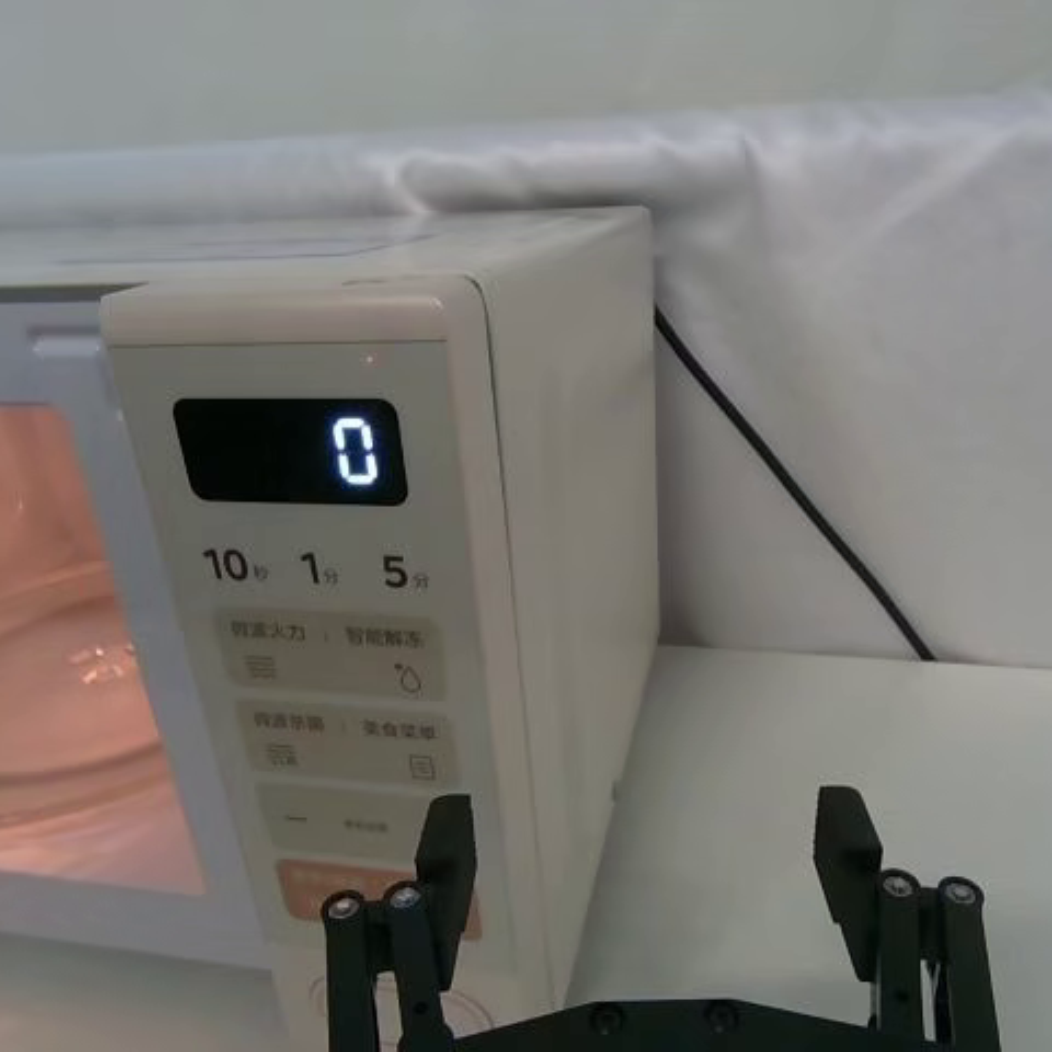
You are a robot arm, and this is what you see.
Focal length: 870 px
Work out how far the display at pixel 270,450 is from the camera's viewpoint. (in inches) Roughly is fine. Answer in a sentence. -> From the lens, the display at pixel 270,450 is about 7in away.
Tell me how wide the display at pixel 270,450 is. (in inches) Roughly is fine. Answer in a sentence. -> From the image, the width of the display at pixel 270,450 is estimated at 1in.
